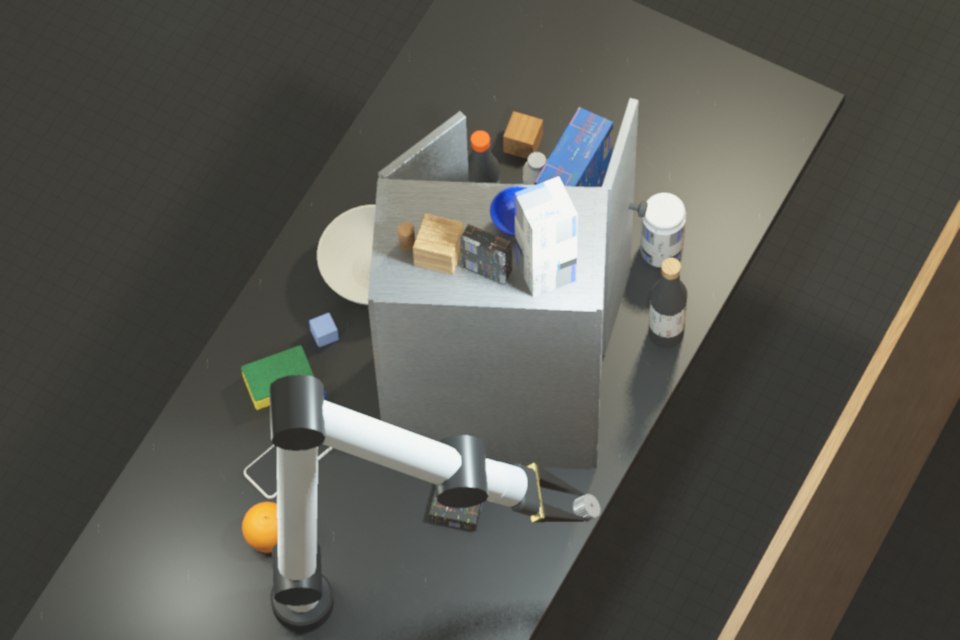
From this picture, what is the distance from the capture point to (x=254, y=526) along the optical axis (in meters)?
4.937

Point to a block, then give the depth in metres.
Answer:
(522,135), 5.283 metres

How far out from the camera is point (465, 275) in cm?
458.7

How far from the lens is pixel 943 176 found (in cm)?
617.4

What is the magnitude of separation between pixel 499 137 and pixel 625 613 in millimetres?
984

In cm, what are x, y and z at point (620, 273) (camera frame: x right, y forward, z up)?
(23.1, 506.9, 7.6)

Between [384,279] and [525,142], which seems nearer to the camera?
[384,279]

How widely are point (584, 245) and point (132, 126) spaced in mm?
1890

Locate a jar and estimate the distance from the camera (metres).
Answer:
(663, 229), 5.103 metres

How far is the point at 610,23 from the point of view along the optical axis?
5.448 m

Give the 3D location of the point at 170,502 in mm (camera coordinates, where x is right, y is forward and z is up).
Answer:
(-505, 5036, -298)

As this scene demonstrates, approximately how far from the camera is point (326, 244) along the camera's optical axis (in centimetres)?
520.1

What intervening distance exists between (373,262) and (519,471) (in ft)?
1.247

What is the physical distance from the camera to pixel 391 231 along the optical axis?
4.624 meters

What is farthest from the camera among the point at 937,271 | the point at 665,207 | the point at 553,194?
the point at 665,207

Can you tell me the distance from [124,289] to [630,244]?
1.366 m

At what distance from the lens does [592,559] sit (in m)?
5.805

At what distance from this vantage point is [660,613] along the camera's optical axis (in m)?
5.752

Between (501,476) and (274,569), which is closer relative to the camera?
(501,476)
